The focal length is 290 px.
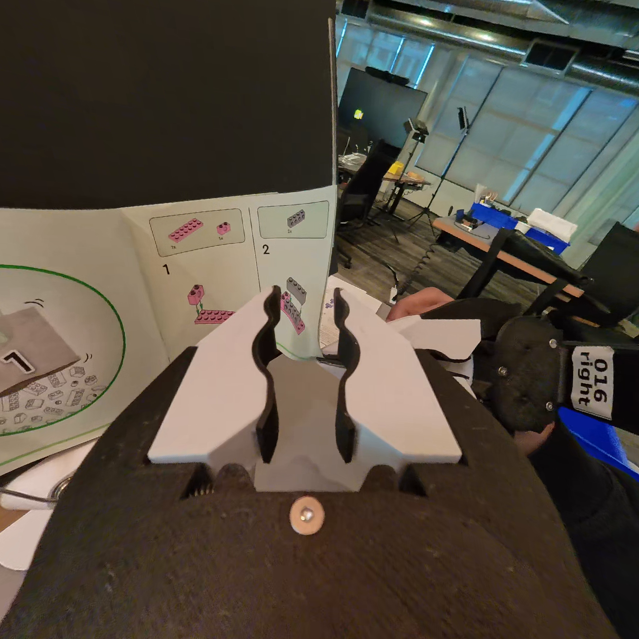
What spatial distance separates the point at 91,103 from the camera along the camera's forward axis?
11.7 cm

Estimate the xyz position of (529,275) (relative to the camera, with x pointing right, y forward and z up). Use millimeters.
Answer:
(1040, 1466, 222)

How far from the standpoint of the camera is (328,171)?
0.315 meters

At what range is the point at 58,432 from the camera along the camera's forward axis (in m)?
0.122

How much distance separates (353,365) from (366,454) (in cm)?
3.1

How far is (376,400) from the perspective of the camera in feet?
0.252

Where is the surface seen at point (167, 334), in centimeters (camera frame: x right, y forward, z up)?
(-8.9, 16.5, -0.9)

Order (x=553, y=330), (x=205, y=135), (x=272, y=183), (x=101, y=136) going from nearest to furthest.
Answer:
1. (x=101, y=136)
2. (x=205, y=135)
3. (x=553, y=330)
4. (x=272, y=183)

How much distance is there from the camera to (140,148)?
0.137 metres

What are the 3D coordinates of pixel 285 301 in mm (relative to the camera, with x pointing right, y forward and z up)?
(-19, 158, 10)

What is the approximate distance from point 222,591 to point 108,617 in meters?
0.015

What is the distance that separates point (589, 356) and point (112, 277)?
0.864 ft

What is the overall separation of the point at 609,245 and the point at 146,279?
7.918ft

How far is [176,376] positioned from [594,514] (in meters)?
0.347

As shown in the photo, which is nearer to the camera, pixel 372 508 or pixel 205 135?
pixel 372 508

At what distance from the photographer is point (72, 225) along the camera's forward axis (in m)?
0.114

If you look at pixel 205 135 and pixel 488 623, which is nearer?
pixel 488 623

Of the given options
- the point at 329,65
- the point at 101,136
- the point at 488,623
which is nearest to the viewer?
the point at 488,623

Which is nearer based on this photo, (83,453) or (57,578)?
(57,578)

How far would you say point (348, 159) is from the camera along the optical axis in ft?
10.483

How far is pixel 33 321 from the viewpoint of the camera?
0.109 m

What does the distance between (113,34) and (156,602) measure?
19.0 centimetres

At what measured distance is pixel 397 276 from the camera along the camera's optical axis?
117.42 inches
